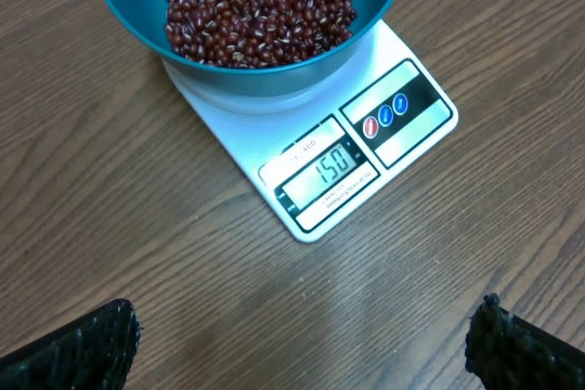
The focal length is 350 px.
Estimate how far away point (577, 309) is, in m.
0.248
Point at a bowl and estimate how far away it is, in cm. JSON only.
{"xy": [237, 82], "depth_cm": 18.5}
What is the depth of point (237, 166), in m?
0.262
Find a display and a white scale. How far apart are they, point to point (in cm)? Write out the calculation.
Display: pixel (322, 173), depth ≈ 24.4 cm
White scale: pixel (322, 142), depth ≈ 24.7 cm
Difference in the image plane ≈ 2.2 cm
Depth difference = 24.7 − 24.4 = 0.3 cm
Total distance = √(difference in the image plane² + depth difference²) = √(2.2² + 0.3²) = 2.2 cm
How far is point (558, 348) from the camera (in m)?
0.069
